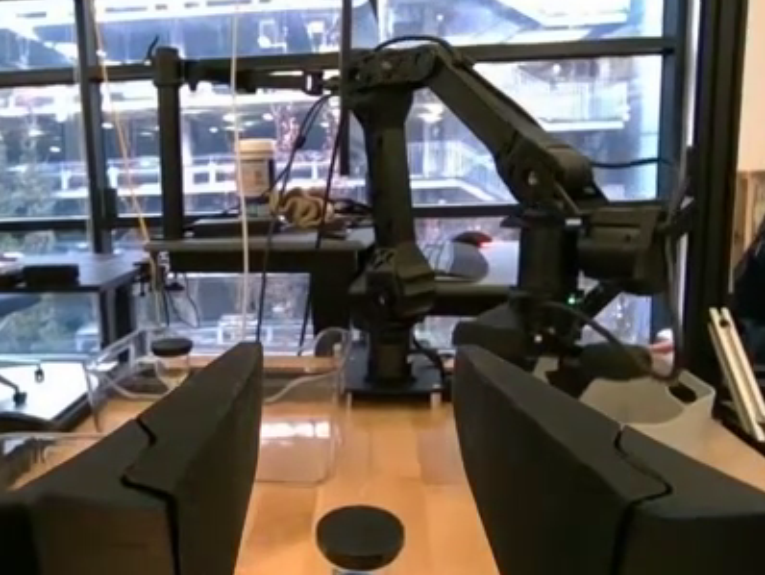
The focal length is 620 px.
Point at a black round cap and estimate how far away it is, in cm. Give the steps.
Pixel: (358, 527)
Edge pixels: (318, 538), (402, 538)
Span in pixels = 402 - 318 = 84 px
Physical span ~ 4.4 cm
Distance = focal length * physical span / span in pixels = 620 * 4.4 / 84 = 32.5 cm
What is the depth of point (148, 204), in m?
3.664
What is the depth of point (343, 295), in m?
1.189
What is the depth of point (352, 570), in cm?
31.3
